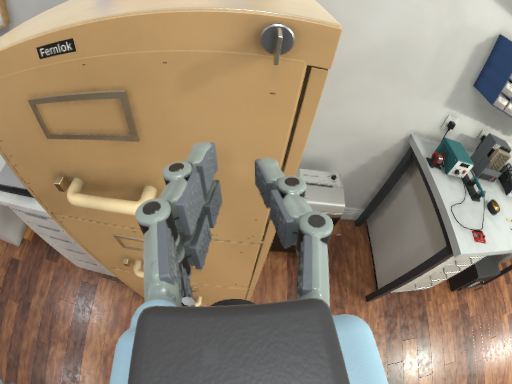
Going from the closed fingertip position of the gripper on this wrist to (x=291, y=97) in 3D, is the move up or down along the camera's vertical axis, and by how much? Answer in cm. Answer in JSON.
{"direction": "up", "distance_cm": 6.8}

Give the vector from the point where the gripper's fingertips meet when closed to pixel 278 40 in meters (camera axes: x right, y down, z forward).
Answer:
(0.024, -0.081, -0.021)

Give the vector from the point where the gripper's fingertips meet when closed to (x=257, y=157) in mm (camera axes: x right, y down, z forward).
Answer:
(13, -27, 95)

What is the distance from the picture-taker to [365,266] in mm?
1444

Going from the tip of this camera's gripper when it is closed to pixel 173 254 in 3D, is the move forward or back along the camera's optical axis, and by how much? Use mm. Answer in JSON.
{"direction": "back", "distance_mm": 63}

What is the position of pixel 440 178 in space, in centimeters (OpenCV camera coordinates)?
(80.1, -5.9, 85.9)

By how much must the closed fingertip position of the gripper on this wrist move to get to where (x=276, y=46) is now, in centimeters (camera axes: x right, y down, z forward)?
(2.3, -7.9, -1.7)

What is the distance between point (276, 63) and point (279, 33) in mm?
19

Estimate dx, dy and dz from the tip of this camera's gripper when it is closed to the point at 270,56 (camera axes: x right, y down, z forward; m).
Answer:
(0.021, -0.089, 0.012)

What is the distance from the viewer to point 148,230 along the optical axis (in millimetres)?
86

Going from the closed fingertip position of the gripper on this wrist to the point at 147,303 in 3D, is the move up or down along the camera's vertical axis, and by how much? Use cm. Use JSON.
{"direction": "down", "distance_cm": 3.8}

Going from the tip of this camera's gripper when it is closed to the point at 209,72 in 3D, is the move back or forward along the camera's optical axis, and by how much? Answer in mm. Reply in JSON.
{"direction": "forward", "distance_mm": 23}

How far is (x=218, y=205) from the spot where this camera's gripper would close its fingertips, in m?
0.021

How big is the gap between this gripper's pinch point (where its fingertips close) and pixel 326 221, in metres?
0.063

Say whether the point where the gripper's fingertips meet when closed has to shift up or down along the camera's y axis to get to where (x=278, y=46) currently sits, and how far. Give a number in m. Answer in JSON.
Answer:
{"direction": "up", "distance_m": 0.079}

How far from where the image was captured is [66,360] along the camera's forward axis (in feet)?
2.842

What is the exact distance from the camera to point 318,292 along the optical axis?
77 mm

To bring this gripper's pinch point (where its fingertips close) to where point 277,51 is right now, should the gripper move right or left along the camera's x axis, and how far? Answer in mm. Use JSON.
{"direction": "right", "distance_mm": 24}
